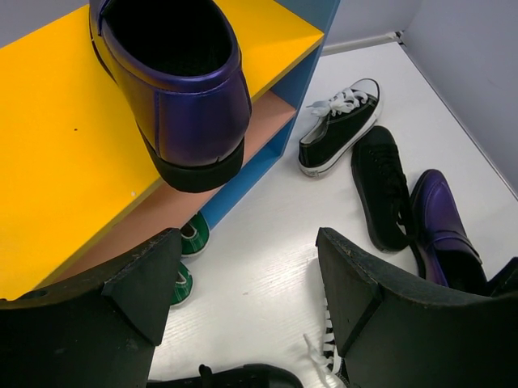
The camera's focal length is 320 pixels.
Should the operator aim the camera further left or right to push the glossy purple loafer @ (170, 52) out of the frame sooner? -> right
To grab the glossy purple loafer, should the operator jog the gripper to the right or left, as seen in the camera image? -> left
